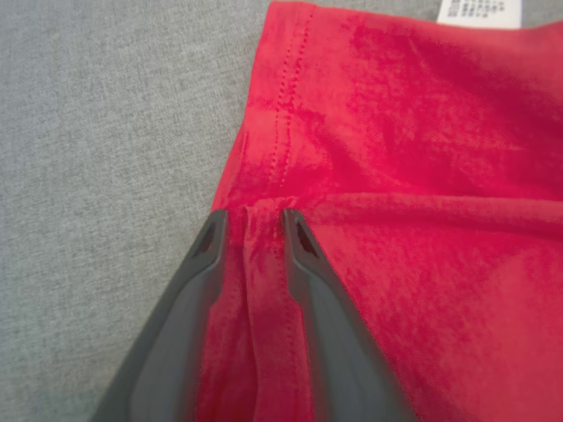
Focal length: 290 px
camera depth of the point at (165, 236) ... 10.4 cm
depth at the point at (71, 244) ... 10.2 cm
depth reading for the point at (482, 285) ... 10.3 cm
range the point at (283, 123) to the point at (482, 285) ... 8.9 cm
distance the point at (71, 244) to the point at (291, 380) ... 9.6 cm
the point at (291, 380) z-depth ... 9.7 cm
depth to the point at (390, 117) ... 11.3 cm
